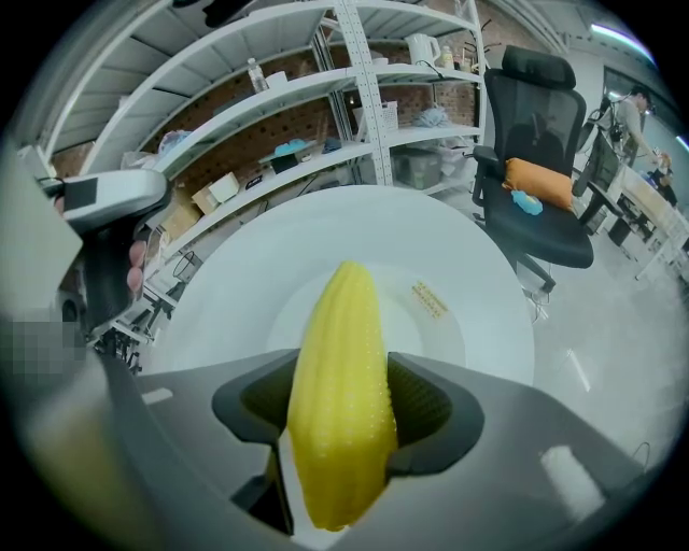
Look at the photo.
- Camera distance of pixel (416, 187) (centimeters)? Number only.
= 107.7
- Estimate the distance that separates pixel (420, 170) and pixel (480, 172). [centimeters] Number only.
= 58.4
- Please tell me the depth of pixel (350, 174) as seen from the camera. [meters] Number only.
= 1.365
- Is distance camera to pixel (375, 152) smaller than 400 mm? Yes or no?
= no
